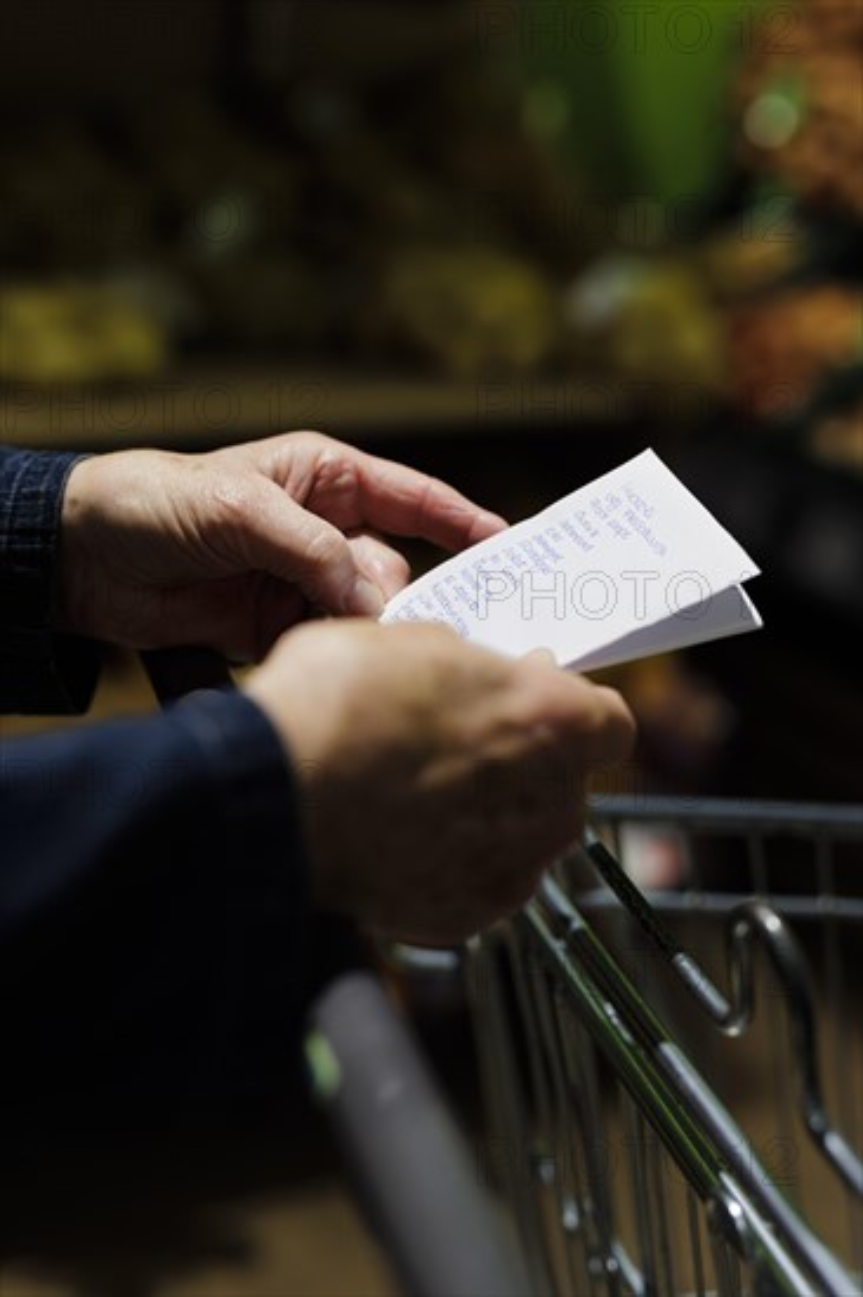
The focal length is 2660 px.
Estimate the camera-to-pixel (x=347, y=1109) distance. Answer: approx. 80.7 cm
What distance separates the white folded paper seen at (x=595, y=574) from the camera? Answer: approx. 91.3 cm
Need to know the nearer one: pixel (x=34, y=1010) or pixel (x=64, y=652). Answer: pixel (x=34, y=1010)
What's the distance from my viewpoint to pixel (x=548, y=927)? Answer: approx. 96.6 cm
